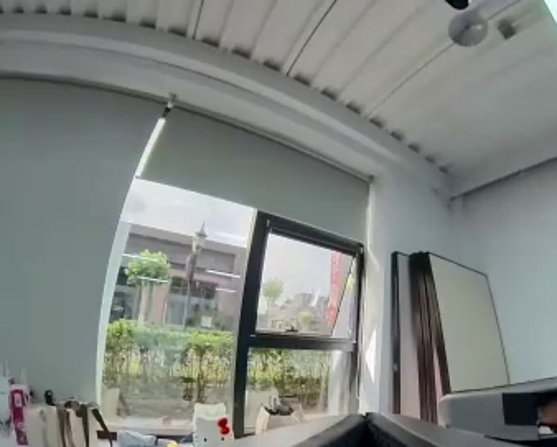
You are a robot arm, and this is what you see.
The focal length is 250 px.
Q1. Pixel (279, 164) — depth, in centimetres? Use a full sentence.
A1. The depth of pixel (279, 164) is 207.2 centimetres.

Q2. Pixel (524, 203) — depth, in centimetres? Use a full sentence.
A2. The depth of pixel (524, 203) is 164.1 centimetres.

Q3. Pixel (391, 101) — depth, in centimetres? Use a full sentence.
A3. The depth of pixel (391, 101) is 196.6 centimetres.

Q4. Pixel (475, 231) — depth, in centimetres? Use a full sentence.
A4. The depth of pixel (475, 231) is 206.0 centimetres.

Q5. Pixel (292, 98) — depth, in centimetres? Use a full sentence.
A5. The depth of pixel (292, 98) is 193.1 centimetres.

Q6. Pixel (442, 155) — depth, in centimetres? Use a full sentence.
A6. The depth of pixel (442, 155) is 226.8 centimetres.

